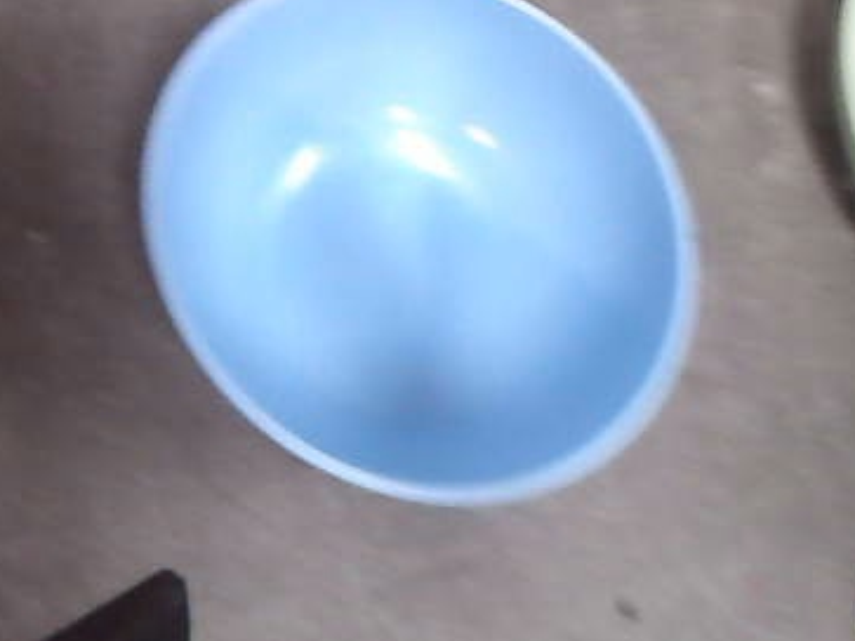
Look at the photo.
### Does the blue bowl have a width larger than 10 inches?
A: Yes
B: No
B

### Where along the depth axis is the blue bowl, counting from the camera?
A: 17.7 inches
B: 12.0 inches
C: 26.2 inches
D: 38.6 inches
B

